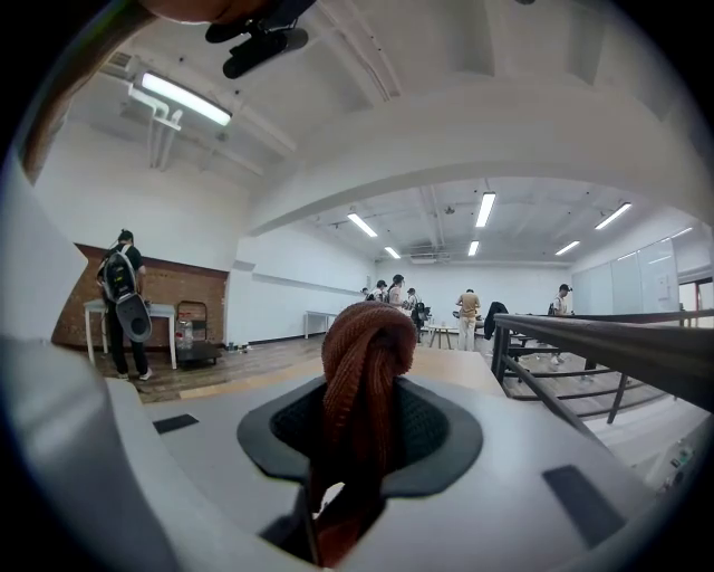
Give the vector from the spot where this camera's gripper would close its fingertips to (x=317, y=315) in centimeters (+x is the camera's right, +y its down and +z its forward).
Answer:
(-132.5, 76.5, 489.9)

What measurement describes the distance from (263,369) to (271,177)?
3.34 metres

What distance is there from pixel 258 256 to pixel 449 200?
443.7 cm

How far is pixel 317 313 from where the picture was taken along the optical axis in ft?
15.03

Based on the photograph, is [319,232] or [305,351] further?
[319,232]

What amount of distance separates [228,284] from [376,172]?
10.773ft

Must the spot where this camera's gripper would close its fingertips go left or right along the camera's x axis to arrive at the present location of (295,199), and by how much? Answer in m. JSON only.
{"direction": "left", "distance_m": 0.897}

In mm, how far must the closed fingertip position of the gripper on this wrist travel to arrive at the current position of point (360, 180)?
1826

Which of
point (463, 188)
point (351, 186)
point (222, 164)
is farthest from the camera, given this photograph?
point (463, 188)

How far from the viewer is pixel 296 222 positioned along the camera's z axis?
412.0 centimetres

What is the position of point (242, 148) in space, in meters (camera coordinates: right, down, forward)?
(-2.099, -2.492, 2.095)

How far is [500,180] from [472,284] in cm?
357.6

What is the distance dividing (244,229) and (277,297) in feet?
5.66

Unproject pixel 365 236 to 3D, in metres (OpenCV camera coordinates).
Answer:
(0.136, -1.708, 5.347)

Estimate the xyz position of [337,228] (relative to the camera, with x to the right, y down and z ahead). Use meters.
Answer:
(-0.704, -1.792, 4.824)

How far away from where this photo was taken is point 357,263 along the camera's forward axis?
653.8 centimetres

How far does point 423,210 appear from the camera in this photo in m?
3.87

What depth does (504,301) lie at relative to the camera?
14.752ft

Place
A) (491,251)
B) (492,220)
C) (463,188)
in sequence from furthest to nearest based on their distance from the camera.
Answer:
(491,251) → (492,220) → (463,188)

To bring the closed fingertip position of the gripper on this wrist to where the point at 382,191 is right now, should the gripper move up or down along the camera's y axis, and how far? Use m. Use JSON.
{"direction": "up", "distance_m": 1.051}

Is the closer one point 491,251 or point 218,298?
point 218,298

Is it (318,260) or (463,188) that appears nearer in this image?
(463,188)

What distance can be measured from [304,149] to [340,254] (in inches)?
146.52

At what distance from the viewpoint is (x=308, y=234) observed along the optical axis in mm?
4487

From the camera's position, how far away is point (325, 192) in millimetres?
1774

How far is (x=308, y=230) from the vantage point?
4483mm

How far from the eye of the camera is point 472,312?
335.4cm
